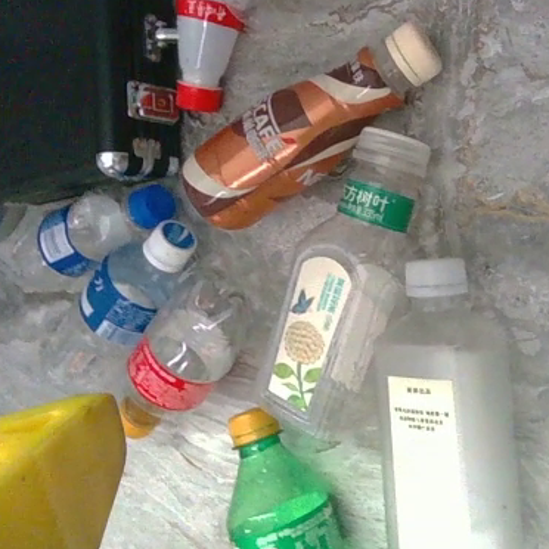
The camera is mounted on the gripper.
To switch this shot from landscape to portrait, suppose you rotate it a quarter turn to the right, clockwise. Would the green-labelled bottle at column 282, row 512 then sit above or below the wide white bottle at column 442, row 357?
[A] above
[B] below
[A] above
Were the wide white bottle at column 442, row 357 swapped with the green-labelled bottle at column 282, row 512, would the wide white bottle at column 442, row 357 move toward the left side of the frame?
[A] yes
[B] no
[A] yes
